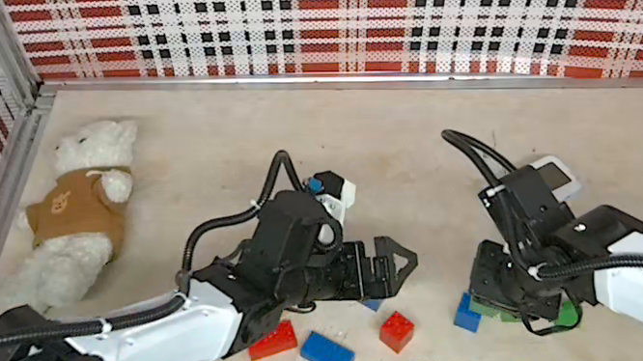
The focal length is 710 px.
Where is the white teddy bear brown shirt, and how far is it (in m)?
(75, 232), 0.951 m
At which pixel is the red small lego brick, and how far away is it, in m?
(396, 330), 0.905 m
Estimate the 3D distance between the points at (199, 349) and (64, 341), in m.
0.139
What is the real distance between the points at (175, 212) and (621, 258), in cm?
69.3
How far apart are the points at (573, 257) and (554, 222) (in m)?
0.081
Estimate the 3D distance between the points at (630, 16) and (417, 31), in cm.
35.8
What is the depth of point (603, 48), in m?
1.249
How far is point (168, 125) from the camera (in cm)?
119.2
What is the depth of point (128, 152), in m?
1.039
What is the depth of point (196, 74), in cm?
128.1
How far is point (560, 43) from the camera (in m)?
1.237
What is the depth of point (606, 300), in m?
0.597
